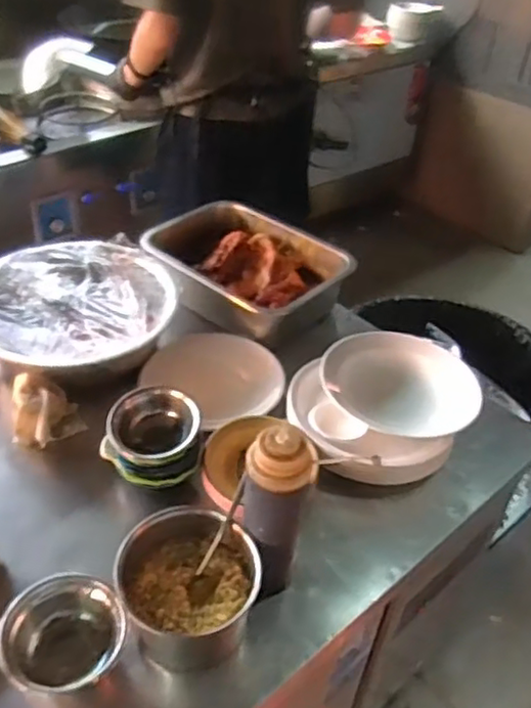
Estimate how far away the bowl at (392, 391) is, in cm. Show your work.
Opposite edges: (321, 368), (483, 403)
True size ≈ 24.8 cm
Size in the image = √((483 − 321)² + (403 − 368)²) = 166 px
Focal length ≈ 670 px
Distance = focal length × true size / size in the image = 670 × 24.8 / 166 = 100.1 cm
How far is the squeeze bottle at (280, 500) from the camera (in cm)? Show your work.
Opposite edges: (303, 433), (260, 597)
True size ≈ 18.6 cm
Size in the image = √((303 − 260)² + (597 − 433)²) = 170 px
Distance = focal length × true size / size in the image = 670 × 18.6 / 170 = 73.3 cm
